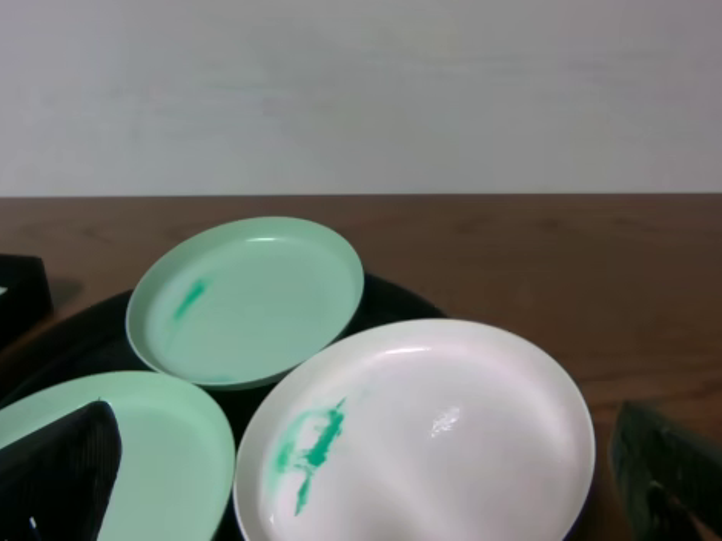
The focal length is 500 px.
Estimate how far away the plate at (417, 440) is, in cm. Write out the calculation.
Actual size ~ 18.6 cm
Edges: (246, 430), (592, 430)
Size in pixels = 592 - 246 = 346 px
Distance from the camera = focal length * actual size / size in pixels = 500 * 18.6 / 346 = 26.9 cm
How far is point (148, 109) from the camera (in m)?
0.602
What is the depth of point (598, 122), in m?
0.532
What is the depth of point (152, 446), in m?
0.301
